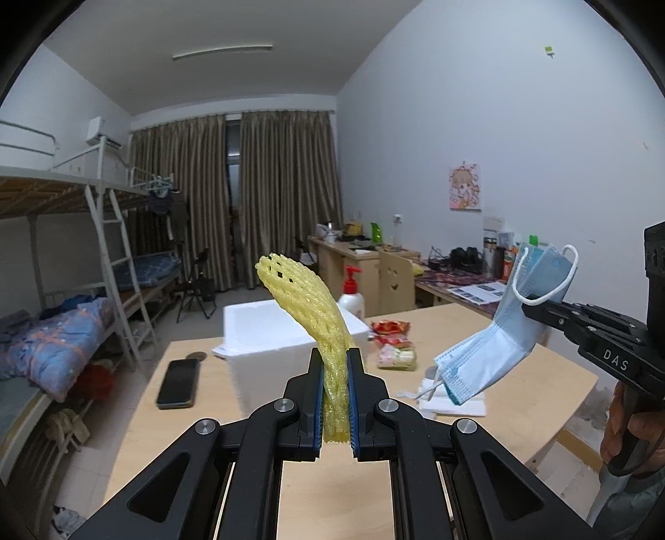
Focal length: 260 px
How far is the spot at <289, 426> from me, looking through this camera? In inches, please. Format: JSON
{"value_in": 2.8}

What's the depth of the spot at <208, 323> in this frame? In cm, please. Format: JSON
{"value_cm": 246.8}

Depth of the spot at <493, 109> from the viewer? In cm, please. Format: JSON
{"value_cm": 98.7}

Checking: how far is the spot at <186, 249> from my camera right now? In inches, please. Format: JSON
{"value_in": 127.7}

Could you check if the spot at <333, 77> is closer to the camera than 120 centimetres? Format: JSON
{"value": false}

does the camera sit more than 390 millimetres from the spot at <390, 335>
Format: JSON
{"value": true}

